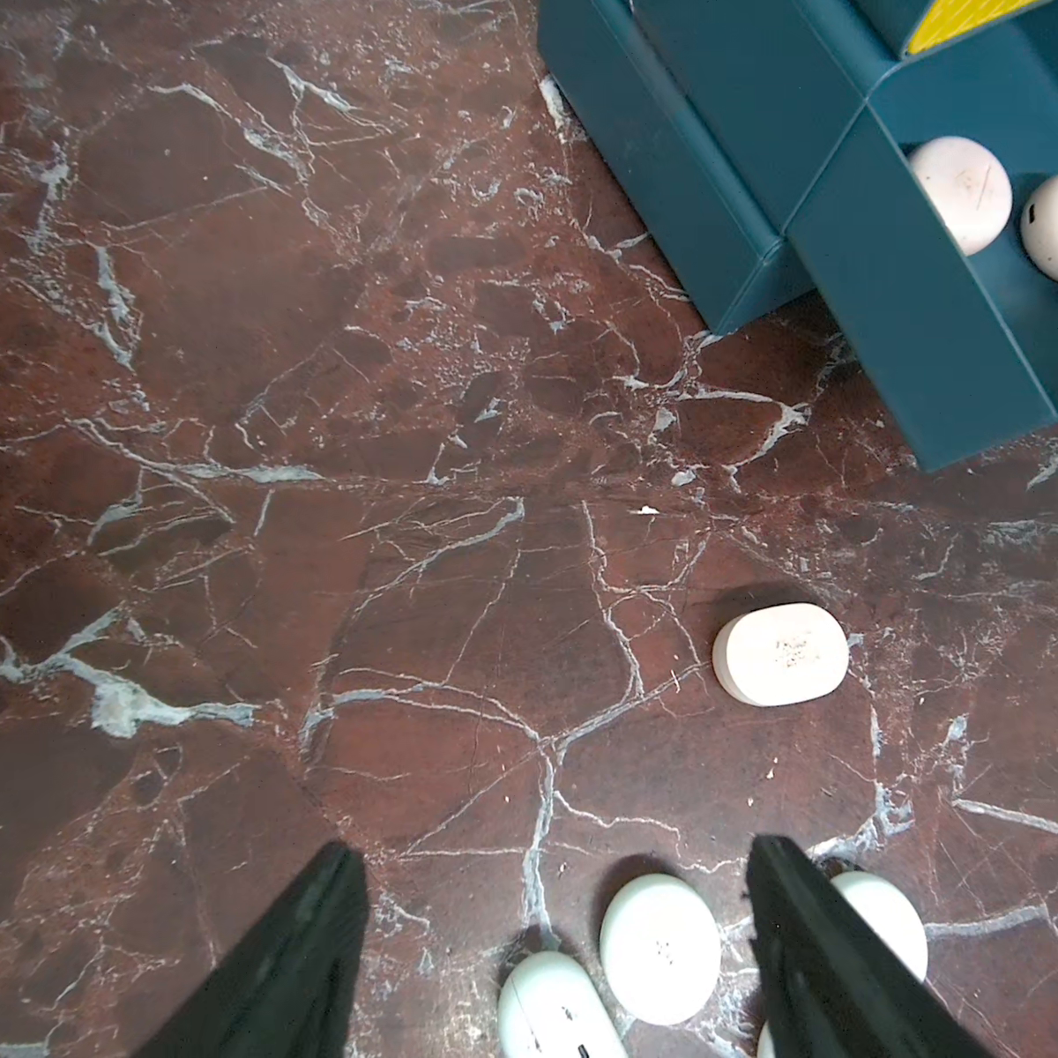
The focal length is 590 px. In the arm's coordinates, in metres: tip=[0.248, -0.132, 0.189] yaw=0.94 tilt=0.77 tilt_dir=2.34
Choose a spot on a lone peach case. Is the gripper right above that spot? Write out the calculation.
Lone peach case: pixel (780, 654)
Where the gripper would land: (491, 765)
Offset right in the image ≈ 0.126 m
Offset up in the image ≈ 0.043 m
Image right, in the arm's axes = (cos(yaw), sin(yaw)) = (cos(0.94), sin(0.94)) = (0.590, 0.808)
Image up, in the arm's axes = (-sin(yaw), cos(yaw)) = (-0.808, 0.590)
Move = offset right × image right + offset up × image up = 0.126 × (0.590, 0.808) + 0.043 × (-0.808, 0.590) = (0.040, 0.127) m
Goal = tip + move = (0.248, -0.132) + (0.040, 0.127) = (0.288, -0.005) m
Length of the move = √(0.040² + 0.127²) = 0.133 m
Lined up (within 0.02 m)? 0.133 ≥ 0.02, so no
